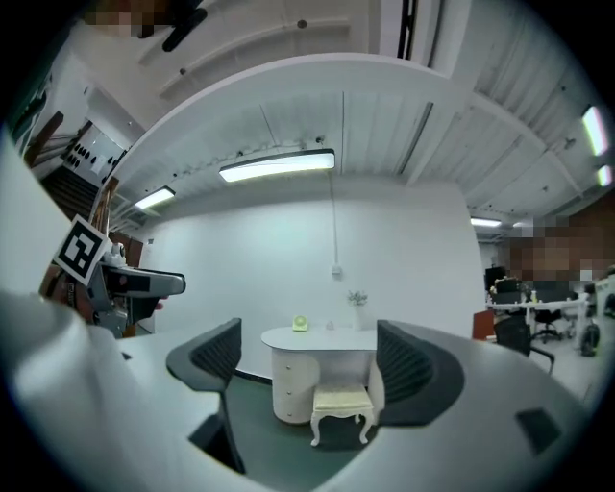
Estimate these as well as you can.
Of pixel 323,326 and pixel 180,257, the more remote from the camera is pixel 180,257.
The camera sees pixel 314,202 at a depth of 1.7 metres.
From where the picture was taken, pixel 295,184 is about 1.8 metres away.
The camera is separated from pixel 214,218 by 1.9 metres.
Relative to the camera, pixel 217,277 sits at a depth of 1.7 metres.
